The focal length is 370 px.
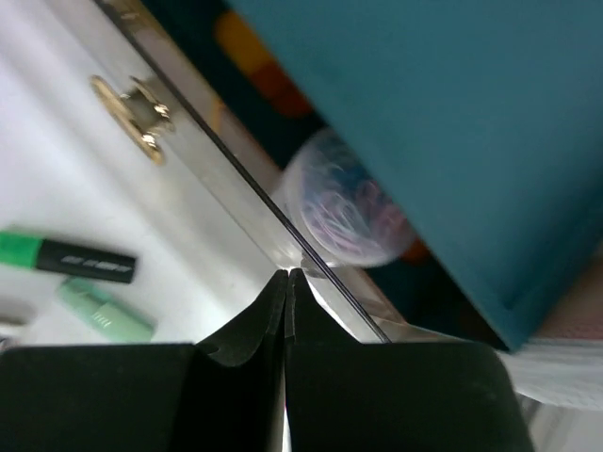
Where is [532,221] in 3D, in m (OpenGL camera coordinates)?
(0.092, 0.003, -0.148)

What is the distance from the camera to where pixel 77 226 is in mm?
310

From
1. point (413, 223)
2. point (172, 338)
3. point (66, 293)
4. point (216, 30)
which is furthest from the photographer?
point (172, 338)

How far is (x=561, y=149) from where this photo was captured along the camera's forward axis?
0.157 m

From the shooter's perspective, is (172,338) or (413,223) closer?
(413,223)

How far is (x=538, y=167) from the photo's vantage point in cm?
15.2

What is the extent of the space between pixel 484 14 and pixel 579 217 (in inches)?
3.69

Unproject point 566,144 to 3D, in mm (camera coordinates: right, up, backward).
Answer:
(113, 36, -158)

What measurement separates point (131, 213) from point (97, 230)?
0.100ft

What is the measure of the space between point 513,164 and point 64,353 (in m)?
0.161

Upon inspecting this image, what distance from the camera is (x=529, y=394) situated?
0.446 ft

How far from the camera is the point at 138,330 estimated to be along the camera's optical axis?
11.95 inches

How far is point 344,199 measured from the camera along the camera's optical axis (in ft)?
0.534

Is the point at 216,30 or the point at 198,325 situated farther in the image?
the point at 198,325

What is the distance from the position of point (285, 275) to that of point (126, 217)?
0.783ft

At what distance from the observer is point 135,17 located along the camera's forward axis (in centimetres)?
20.4

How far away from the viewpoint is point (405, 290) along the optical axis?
0.695ft

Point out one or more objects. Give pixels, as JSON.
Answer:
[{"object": "gold handle", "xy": [142, 115]}]
